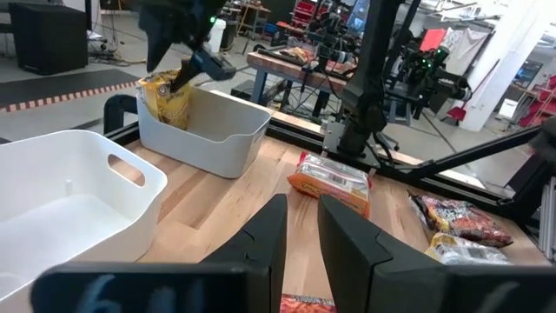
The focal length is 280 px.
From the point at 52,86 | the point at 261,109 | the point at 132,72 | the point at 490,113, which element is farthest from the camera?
the point at 490,113

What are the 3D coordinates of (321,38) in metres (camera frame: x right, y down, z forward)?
(0.242, -0.705, 1.648)

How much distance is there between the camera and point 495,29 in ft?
14.784

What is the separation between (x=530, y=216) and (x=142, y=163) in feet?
2.313

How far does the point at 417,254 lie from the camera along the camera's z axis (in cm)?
6.3

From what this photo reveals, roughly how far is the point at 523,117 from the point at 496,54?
3.903 ft

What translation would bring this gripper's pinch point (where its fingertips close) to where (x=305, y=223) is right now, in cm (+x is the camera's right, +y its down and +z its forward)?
(2.6, 7.2, 28.4)

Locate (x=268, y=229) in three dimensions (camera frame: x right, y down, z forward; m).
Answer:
(-0.003, 0.019, 0.074)

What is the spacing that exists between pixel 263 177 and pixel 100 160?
0.240m

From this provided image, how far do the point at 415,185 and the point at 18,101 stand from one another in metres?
2.843

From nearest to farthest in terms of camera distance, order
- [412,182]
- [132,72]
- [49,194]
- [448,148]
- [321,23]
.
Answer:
[49,194] < [412,182] < [321,23] < [132,72] < [448,148]

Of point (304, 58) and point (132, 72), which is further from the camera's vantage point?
point (132, 72)

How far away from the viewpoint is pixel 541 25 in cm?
411.3

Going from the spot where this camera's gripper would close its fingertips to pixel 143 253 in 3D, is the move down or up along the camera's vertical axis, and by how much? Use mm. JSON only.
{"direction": "down", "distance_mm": 76}

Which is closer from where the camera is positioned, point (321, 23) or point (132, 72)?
point (321, 23)

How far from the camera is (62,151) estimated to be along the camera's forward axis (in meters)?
0.292

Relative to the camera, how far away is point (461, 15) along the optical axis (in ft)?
15.432

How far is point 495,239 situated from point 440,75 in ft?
4.406

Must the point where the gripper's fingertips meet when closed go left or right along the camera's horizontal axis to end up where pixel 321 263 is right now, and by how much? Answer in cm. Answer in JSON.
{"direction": "right", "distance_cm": 4.0}

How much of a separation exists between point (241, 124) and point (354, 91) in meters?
0.225

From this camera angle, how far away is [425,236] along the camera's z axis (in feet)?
1.452

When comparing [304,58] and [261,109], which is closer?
[261,109]

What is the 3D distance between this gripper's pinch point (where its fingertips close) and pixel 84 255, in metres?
0.191

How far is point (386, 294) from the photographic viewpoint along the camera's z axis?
5.4 centimetres

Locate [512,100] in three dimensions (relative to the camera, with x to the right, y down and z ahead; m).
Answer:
(3.952, -0.993, 4.735)

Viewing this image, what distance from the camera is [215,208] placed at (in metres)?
0.374

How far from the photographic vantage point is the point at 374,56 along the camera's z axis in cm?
50.4
